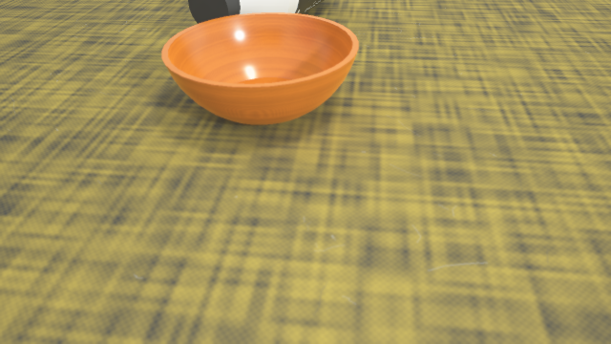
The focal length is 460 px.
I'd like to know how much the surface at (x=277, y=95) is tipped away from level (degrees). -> 72
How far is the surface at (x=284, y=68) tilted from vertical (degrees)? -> 50
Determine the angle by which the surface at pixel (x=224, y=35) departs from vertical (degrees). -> 24
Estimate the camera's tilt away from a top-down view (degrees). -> 53
